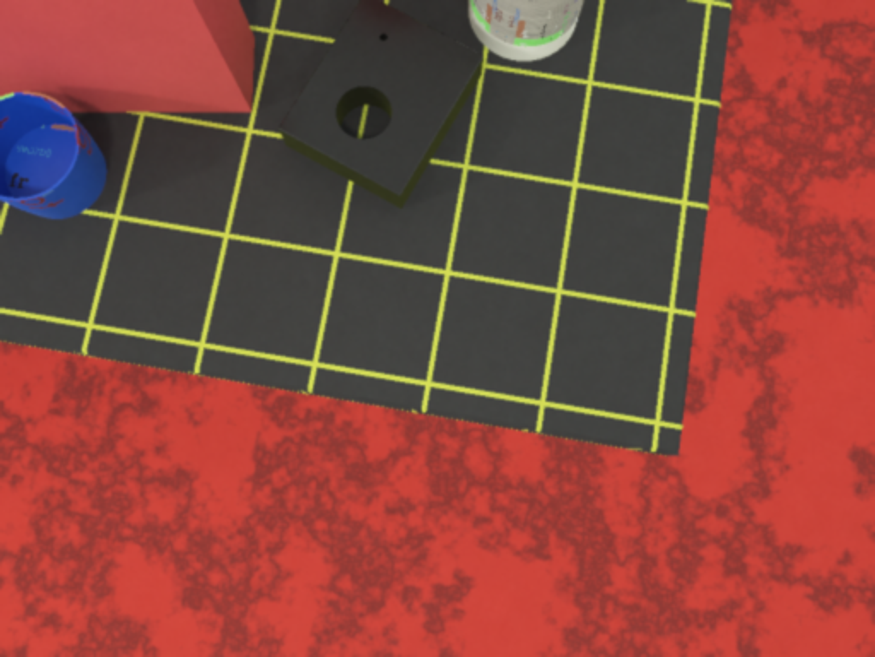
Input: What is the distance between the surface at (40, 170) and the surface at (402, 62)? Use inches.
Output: 7.7
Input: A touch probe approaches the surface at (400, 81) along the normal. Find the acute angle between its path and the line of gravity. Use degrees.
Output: 0
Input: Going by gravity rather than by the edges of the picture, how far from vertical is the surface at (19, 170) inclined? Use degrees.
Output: 90
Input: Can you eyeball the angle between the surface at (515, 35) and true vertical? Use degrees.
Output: 0
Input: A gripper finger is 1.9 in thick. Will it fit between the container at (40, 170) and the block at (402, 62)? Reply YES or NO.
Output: YES
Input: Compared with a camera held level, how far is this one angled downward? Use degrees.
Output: 81
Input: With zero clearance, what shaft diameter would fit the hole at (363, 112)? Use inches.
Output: 1.1
